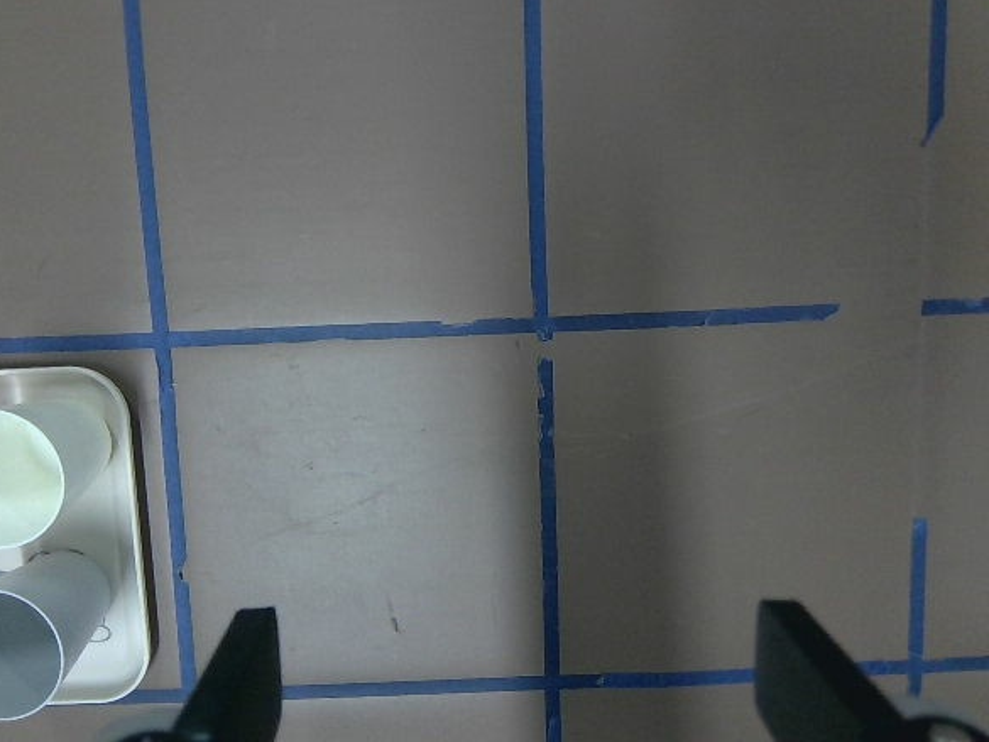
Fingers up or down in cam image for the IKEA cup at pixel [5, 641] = Down
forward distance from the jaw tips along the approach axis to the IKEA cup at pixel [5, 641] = 0.285m
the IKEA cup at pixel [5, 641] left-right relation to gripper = Left
